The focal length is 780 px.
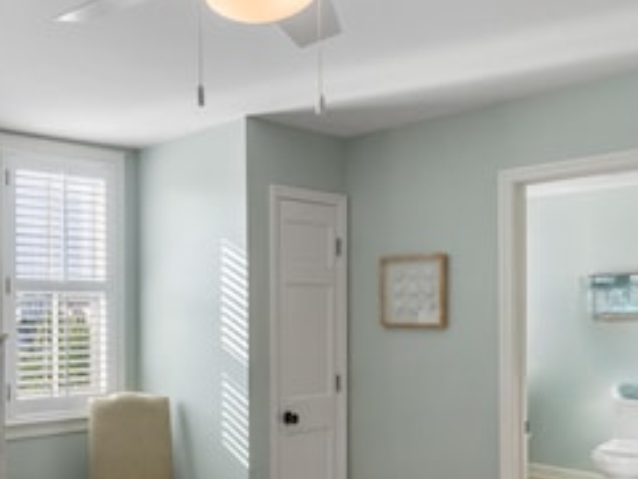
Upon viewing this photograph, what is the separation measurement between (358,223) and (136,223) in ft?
4.19

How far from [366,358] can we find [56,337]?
67.0 inches

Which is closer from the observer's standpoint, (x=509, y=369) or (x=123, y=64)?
(x=123, y=64)

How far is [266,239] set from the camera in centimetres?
399

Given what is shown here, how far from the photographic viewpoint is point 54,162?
4.17 meters

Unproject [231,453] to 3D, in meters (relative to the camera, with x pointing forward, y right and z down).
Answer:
(3.87, -0.45, 1.09)

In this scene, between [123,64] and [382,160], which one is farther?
[382,160]

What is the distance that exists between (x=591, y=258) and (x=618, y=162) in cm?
352

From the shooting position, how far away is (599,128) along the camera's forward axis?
11.9 feet

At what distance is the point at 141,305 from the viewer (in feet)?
14.6

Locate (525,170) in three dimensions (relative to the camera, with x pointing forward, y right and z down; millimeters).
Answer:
(3814, 882, -285)

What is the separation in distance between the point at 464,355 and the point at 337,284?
2.65ft

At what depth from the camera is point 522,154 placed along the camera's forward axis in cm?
383

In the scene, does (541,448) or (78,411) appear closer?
(78,411)

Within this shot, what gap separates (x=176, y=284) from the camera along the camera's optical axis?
426 cm

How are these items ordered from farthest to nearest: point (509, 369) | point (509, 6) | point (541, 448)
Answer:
point (541, 448) → point (509, 369) → point (509, 6)

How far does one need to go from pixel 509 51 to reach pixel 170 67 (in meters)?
1.28

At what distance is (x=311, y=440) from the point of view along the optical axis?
417 centimetres

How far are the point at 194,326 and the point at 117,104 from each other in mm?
1247

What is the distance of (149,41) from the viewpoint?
2.81 m

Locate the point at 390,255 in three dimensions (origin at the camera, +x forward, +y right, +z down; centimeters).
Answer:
(426, 34, 10)

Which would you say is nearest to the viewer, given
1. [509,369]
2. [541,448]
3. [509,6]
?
[509,6]

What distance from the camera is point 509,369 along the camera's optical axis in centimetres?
379
